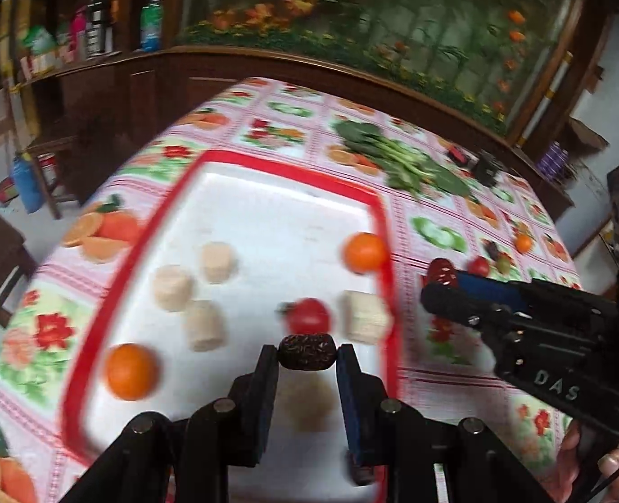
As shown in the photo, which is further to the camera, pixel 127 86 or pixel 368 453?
pixel 127 86

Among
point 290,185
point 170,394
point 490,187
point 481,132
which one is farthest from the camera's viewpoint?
point 481,132

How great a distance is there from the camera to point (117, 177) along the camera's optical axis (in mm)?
254

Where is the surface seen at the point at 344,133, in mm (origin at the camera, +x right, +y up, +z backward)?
(59, 199, -433)

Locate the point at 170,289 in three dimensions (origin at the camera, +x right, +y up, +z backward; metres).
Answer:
(-0.094, -0.024, -0.169)

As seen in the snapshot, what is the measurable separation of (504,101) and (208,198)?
1.54 m

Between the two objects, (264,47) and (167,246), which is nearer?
(167,246)

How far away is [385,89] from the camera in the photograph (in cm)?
104.8

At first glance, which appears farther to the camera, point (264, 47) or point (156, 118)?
point (156, 118)

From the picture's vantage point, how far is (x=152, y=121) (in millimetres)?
1154

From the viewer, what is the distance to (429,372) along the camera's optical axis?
201mm

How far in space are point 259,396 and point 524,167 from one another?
163.2cm

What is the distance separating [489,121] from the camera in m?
1.10

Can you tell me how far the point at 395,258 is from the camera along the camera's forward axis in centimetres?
27.8

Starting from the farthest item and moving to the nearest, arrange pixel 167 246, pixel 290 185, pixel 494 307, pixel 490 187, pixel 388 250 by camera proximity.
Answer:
pixel 490 187, pixel 290 185, pixel 388 250, pixel 167 246, pixel 494 307

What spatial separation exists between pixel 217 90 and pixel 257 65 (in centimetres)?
22.1

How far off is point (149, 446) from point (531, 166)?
1686 mm

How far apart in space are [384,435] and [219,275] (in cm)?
16.5

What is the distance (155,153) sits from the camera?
0.29 metres

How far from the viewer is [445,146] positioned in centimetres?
56.3

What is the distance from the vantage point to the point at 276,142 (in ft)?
1.22

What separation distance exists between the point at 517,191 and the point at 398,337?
24.73 inches

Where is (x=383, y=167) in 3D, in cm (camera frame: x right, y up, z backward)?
(10.9, 12.7, -39.1)
